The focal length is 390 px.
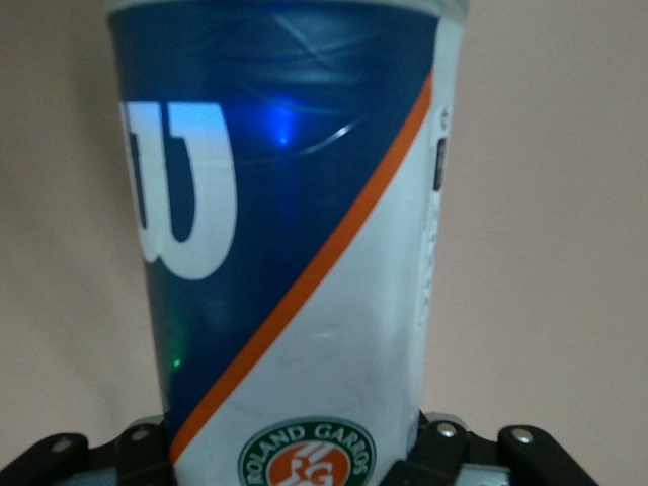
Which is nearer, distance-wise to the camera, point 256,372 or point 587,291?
point 256,372

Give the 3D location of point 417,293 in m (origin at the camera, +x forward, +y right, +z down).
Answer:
(0.105, 0.024, 0.013)

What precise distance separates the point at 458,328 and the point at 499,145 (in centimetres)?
10.0

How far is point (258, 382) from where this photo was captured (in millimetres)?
85

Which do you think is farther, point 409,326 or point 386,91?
point 409,326

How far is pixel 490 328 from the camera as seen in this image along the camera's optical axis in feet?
0.724

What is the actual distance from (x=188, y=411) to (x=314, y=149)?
0.216 feet

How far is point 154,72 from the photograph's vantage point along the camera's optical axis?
0.074 m

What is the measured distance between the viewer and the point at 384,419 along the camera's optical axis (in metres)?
0.092

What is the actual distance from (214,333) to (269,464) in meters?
0.033

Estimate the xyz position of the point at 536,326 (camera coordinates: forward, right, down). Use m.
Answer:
(0.223, 0.120, 0.047)

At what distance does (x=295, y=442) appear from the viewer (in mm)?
88

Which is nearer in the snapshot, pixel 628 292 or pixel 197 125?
pixel 197 125

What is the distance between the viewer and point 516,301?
217mm

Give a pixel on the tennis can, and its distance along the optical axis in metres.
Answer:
[295, 244], 0.079 metres

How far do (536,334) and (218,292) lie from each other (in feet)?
0.678

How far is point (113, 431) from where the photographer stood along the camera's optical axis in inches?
8.47

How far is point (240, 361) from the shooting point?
0.278ft
